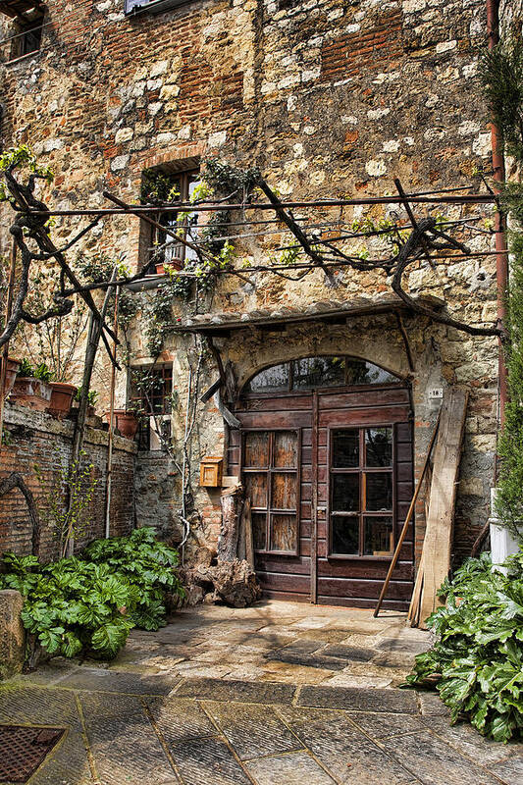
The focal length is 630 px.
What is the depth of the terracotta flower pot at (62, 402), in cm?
570.7
